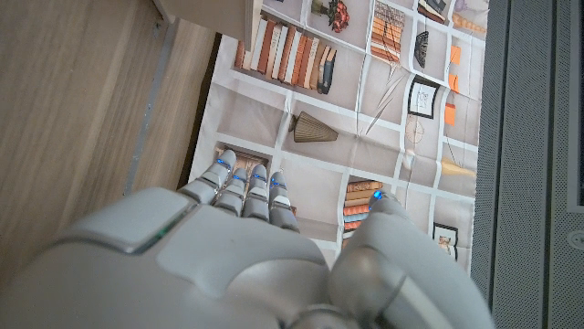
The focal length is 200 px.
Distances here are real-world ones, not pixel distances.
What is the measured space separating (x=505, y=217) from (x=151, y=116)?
161.2 centimetres

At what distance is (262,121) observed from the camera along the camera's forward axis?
1.659 feet

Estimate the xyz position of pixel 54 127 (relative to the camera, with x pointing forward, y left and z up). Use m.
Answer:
(0.142, 0.164, 0.027)

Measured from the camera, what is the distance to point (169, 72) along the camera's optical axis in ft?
0.97

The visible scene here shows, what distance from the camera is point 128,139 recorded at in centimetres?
23.1

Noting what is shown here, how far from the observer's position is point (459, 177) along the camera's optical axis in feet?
2.09

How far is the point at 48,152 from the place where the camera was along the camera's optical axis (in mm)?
143

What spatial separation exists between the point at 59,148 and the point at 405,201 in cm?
68.7

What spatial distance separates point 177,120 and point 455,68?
834 mm

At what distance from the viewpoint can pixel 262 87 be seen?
0.50 m

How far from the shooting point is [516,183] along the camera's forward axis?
108.1 cm

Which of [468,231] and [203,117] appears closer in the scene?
[203,117]

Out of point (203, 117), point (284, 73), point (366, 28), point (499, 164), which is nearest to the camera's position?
point (203, 117)

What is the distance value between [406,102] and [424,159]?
16.6 cm

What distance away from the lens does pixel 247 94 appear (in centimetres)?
48.6

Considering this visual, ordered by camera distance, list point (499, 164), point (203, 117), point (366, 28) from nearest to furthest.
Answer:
point (203, 117) → point (366, 28) → point (499, 164)

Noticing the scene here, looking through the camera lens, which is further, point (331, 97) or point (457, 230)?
point (457, 230)

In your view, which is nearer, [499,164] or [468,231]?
[468,231]

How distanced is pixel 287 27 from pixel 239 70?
16.6 centimetres

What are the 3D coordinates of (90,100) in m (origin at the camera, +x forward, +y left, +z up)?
(0.169, 0.164, 0.053)

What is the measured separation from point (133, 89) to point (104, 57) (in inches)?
2.02

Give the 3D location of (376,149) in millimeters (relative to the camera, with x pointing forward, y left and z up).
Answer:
(575, -251, 52)

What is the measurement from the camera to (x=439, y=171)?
24.40 inches
